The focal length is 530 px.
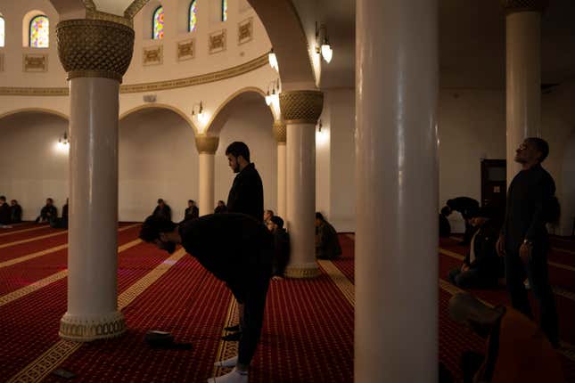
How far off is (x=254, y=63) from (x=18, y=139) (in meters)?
9.25

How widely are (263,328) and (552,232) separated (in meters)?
10.3

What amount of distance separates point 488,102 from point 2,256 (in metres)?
10.5

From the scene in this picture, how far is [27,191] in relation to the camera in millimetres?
16094

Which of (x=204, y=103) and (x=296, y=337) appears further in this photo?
(x=204, y=103)

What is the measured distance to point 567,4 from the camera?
6461 mm

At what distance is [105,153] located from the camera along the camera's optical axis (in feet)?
12.7

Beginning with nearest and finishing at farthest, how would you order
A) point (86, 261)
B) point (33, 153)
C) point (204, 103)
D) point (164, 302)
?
point (86, 261), point (164, 302), point (204, 103), point (33, 153)

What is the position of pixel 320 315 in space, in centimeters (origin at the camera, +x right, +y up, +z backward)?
(28, -105, -450)

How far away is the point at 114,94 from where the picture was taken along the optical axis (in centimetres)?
398

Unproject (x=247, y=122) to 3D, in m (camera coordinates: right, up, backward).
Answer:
(-1.10, 1.89, -14.54)

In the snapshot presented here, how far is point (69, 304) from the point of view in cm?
384

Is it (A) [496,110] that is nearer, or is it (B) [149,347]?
(B) [149,347]

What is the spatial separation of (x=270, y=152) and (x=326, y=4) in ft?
26.1

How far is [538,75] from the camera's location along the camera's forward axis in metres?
5.34

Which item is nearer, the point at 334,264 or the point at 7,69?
the point at 334,264

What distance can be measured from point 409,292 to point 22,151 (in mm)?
16561

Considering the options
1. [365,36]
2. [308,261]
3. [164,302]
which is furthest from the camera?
[308,261]

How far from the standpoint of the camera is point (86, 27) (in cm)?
383

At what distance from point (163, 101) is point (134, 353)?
1039cm

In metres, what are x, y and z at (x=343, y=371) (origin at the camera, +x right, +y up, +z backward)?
(0.33, -1.05, -3.10)

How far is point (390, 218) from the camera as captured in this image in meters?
1.94

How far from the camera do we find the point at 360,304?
6.58 ft
